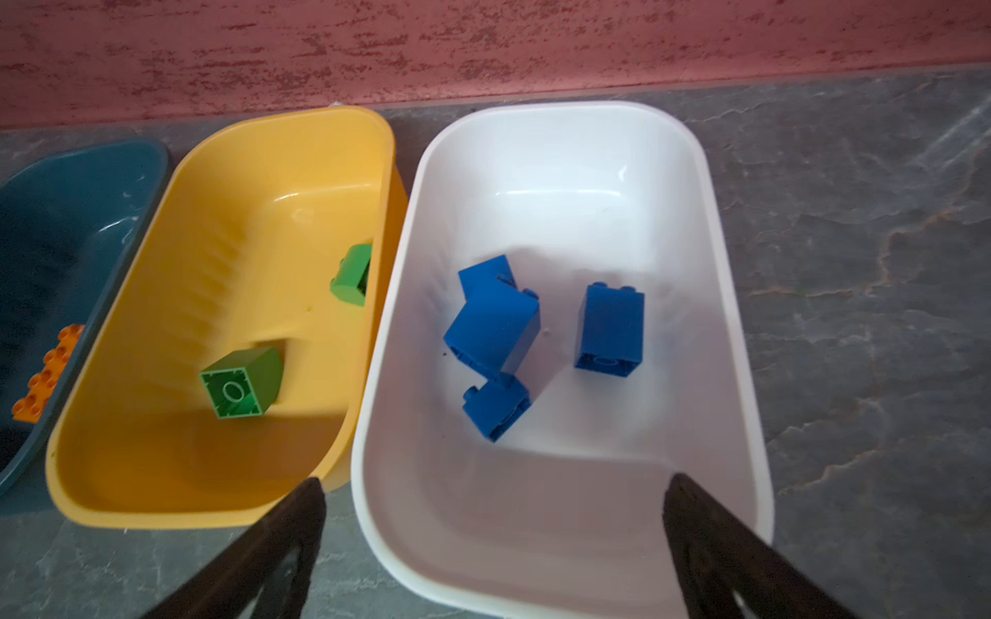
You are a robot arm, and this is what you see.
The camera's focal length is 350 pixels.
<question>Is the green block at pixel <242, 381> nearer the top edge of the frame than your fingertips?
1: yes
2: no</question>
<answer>1: yes</answer>
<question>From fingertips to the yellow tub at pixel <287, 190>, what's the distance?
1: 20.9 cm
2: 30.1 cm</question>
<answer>2: 30.1 cm</answer>
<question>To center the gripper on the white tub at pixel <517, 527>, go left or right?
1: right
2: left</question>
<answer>1: right</answer>
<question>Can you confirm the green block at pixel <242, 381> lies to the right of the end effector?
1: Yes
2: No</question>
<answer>2: No</answer>
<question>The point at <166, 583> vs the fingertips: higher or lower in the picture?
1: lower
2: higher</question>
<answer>1: lower</answer>
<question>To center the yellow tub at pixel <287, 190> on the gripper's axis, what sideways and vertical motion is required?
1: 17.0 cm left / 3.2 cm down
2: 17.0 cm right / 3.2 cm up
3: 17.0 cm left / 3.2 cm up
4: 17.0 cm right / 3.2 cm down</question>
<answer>3: 17.0 cm left / 3.2 cm up</answer>
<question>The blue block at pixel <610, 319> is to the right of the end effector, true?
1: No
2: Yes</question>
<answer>2: Yes</answer>
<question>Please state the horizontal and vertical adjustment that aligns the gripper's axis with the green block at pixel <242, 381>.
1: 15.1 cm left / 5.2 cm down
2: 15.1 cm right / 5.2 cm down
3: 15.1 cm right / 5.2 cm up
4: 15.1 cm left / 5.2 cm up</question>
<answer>1: 15.1 cm left / 5.2 cm down</answer>
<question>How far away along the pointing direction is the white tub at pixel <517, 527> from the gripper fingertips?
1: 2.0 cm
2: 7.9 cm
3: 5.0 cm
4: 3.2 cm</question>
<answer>3: 5.0 cm</answer>
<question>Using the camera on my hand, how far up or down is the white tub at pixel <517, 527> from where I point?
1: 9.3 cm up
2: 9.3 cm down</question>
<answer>2: 9.3 cm down</answer>
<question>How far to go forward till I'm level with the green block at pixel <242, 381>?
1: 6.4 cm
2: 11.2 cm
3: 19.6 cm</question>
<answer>2: 11.2 cm</answer>
